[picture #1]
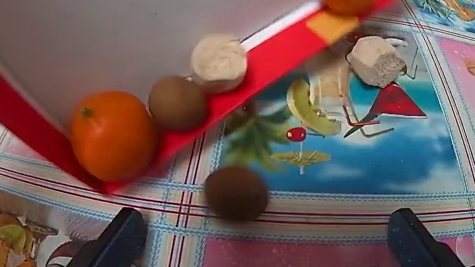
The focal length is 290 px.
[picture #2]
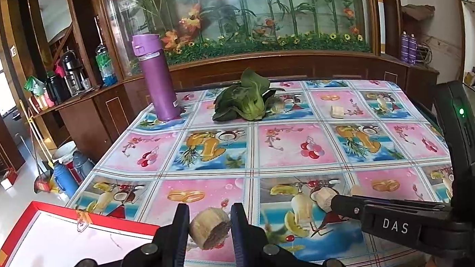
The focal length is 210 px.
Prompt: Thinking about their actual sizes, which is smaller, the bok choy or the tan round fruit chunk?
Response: the tan round fruit chunk

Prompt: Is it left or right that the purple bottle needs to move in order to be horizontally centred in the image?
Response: right

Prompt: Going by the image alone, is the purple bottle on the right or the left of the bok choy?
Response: left

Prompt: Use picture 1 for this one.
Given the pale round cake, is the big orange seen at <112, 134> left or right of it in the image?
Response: left

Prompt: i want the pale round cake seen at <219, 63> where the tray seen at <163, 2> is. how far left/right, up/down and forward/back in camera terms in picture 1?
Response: left by 21 mm; up by 22 mm; back by 17 mm

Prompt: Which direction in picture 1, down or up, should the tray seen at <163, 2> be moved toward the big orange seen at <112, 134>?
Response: down

